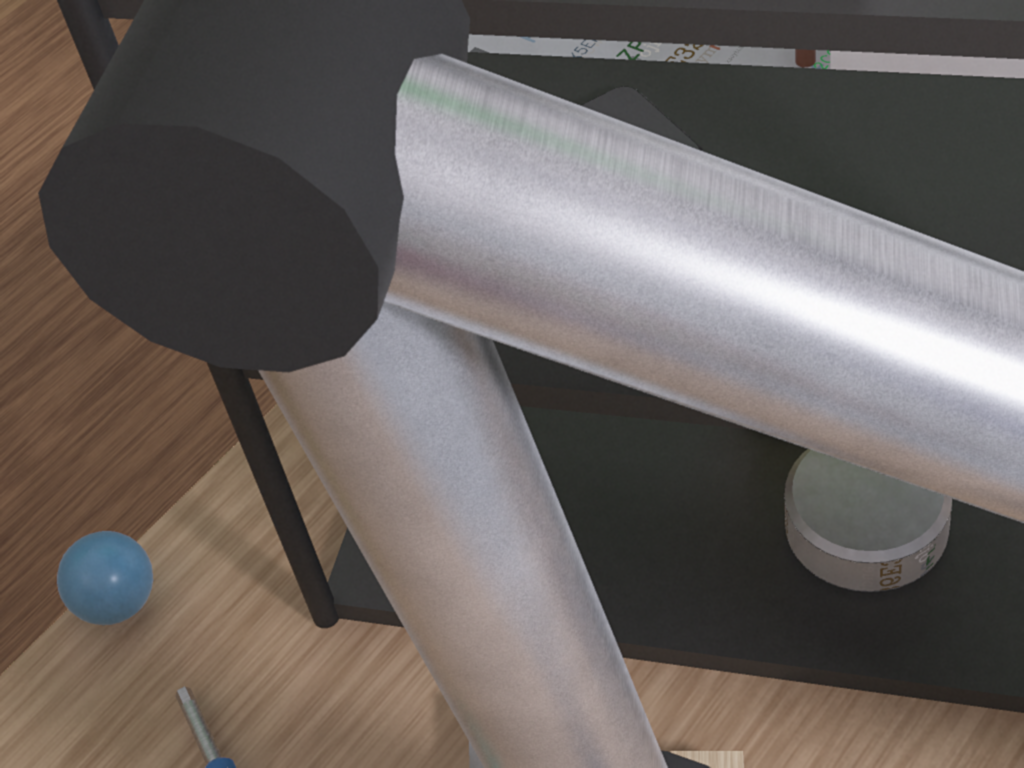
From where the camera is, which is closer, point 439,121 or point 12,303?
point 439,121

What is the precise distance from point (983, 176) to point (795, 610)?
0.24 m

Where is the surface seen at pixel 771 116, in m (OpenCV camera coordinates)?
(0.125, -0.129, 0.819)

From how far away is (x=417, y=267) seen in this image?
36.0 cm

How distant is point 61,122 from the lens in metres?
1.16

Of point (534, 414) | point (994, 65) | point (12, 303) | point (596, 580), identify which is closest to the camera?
point (596, 580)

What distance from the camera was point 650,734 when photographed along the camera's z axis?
1.856ft

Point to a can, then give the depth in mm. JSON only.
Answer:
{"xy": [862, 524], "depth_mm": 864}

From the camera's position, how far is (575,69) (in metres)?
0.86

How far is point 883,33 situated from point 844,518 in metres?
0.37

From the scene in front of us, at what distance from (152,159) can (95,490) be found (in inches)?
41.73

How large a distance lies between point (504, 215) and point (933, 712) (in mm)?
570

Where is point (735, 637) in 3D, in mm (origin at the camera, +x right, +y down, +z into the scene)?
(115, 130, 871)

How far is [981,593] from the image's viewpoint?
869mm

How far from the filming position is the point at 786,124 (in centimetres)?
81.4

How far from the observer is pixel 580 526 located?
92.9cm

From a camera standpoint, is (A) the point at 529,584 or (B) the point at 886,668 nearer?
(A) the point at 529,584

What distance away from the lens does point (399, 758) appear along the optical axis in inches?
34.23
